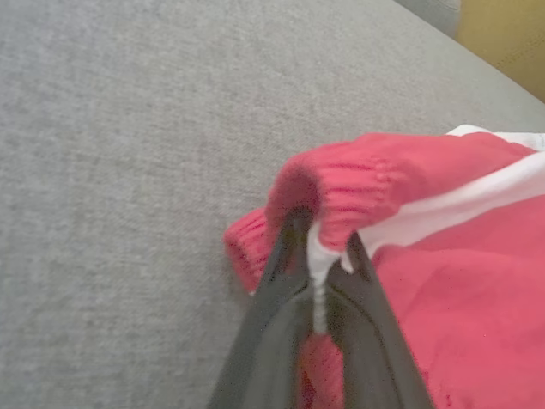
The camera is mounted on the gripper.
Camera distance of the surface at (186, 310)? Approx. 113 millimeters.
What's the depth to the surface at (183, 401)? Approx. 104 millimeters.
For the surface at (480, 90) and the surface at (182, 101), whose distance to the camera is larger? The surface at (480, 90).
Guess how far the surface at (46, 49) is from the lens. Approx. 121 millimeters.
